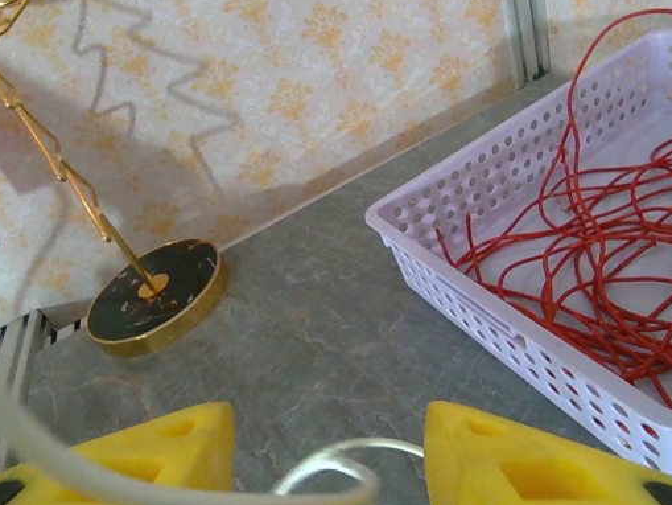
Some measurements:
<question>Find the depth of the lilac basket at <495, 303>.</question>
<answer>11.1 inches</answer>
<question>Find the depth of the surface at <395, 324>.</question>
<answer>16.2 inches</answer>
<question>Find the depth of the surface at <85, 348>.</question>
<answer>21.0 inches</answer>
<question>Find the depth of the surface at <231, 320>.</question>
<answer>19.1 inches</answer>
<question>Find the depth of the surface at <95, 200>.</question>
<answer>23.1 inches</answer>
<question>Find the depth of the surface at <633, 269>.</question>
<answer>14.5 inches</answer>
<question>depth of the surface at <132, 390></question>
<answer>18.0 inches</answer>
<question>Distance of the surface at <332, 422> from the lens?</question>
<answer>14.2 inches</answer>
